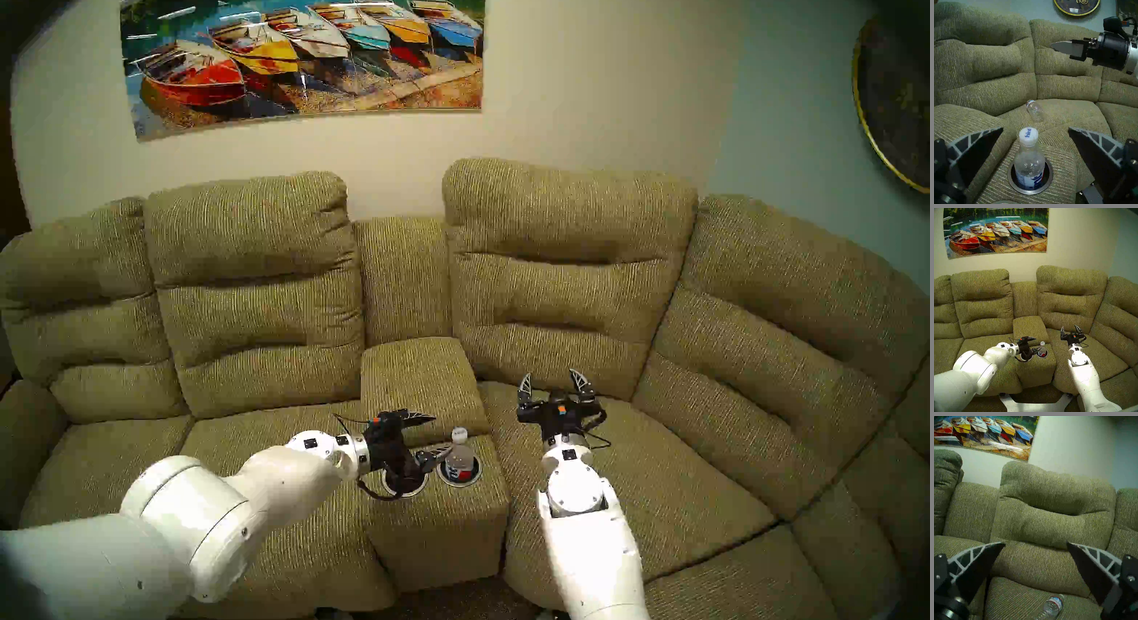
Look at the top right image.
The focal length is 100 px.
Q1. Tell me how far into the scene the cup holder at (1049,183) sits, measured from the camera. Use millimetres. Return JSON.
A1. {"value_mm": 199}

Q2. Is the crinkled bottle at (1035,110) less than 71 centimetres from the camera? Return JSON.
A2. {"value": true}

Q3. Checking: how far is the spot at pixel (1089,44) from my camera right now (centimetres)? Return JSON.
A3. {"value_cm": 17.8}

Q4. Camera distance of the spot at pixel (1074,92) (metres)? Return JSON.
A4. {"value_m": 0.834}

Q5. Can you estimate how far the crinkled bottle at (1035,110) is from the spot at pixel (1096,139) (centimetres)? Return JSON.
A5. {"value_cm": 48.6}

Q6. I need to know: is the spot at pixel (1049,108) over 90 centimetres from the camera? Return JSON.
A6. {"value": false}

